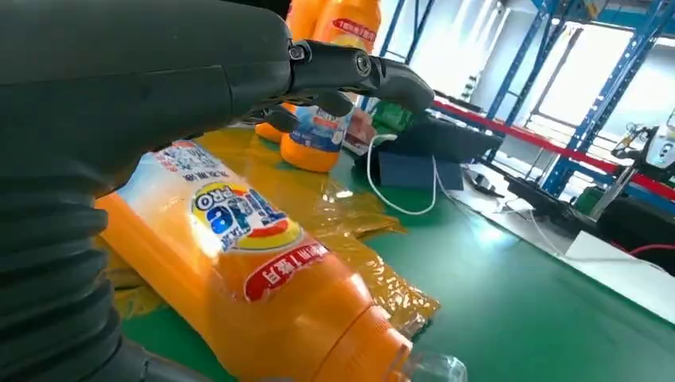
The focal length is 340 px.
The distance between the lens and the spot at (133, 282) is 189 millimeters.
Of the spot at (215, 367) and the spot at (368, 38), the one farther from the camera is the spot at (368, 38).
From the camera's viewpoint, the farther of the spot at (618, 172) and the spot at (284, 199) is the spot at (618, 172).
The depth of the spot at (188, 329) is 176 millimeters.
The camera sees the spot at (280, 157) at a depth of 483 millimeters.
